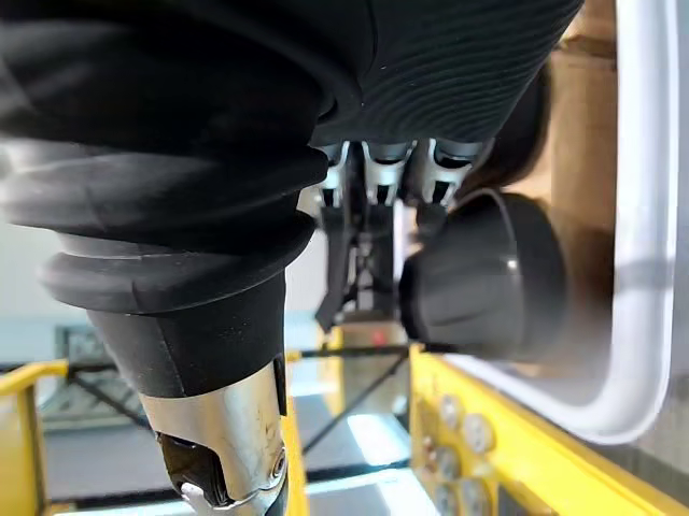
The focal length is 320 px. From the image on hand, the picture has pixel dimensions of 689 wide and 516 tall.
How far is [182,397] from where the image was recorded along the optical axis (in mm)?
71

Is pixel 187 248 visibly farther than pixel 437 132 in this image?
No

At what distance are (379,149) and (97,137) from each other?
0.301 feet

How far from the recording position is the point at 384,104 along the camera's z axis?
0.078m

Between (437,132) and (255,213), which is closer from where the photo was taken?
(255,213)

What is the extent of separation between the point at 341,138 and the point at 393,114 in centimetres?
1.5

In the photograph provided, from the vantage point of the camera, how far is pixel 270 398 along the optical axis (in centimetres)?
8.9

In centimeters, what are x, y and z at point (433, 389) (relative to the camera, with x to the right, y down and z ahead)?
(26.1, 32.2, 88.6)

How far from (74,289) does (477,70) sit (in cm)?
8.6

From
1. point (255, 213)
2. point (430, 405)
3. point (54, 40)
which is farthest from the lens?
point (430, 405)

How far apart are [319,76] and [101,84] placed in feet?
0.113

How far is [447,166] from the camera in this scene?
0.117 m

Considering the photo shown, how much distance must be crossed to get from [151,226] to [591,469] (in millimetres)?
677

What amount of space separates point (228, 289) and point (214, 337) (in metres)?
0.014

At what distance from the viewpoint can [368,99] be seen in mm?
75

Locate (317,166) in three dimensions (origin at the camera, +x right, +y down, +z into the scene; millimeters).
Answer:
(-4, -22, 68)

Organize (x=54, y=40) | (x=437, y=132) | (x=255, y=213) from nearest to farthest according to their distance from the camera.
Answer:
(x=54, y=40), (x=255, y=213), (x=437, y=132)

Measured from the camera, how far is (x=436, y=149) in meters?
0.118

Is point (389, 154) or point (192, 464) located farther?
point (389, 154)

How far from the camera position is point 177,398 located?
0.070 metres

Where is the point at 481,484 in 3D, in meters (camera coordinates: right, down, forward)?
(0.306, 0.452, 0.691)

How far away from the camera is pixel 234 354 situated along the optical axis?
0.075m

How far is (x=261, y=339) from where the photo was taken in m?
0.079
